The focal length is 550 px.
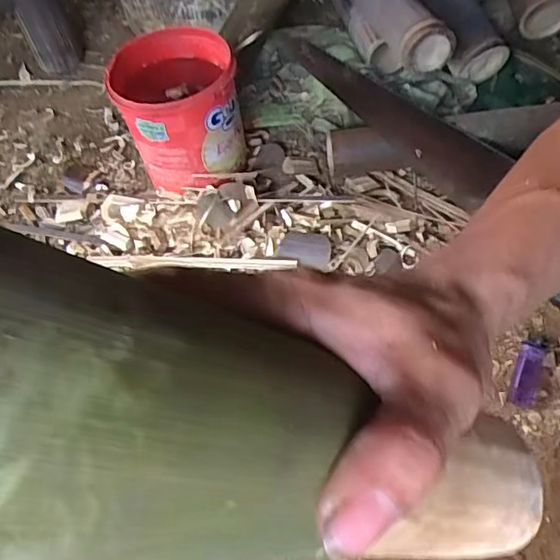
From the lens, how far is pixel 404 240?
65.3cm

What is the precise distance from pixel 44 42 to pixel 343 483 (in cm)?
83.1

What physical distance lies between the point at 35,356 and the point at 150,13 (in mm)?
804

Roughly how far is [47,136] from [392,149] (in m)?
0.469

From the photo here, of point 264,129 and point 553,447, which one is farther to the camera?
point 264,129

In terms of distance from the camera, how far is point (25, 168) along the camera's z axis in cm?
73.0

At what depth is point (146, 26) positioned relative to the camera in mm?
805

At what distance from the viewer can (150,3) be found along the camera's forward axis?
30.17 inches

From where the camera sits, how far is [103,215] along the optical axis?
0.669 meters

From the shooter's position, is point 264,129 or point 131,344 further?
point 264,129

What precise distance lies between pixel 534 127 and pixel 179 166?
44.0 centimetres

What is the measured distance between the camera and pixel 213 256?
2.072 ft

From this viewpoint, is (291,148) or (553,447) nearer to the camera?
(553,447)

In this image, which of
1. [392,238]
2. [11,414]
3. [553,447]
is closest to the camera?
[11,414]

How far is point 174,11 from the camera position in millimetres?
769

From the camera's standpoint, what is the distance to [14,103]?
2.629 ft

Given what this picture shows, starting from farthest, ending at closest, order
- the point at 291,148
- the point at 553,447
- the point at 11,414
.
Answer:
the point at 291,148, the point at 553,447, the point at 11,414

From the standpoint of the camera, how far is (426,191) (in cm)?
69.4

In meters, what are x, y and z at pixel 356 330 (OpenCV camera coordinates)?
(0.024, 0.016, 0.171)

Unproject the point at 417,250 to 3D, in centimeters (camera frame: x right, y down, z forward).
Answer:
(16.2, -3.5, 64.7)

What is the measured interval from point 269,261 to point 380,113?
0.769ft

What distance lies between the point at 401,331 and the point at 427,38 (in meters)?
0.549

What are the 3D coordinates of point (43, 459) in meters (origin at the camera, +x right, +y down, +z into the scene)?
(-0.040, 0.030, 0.092)
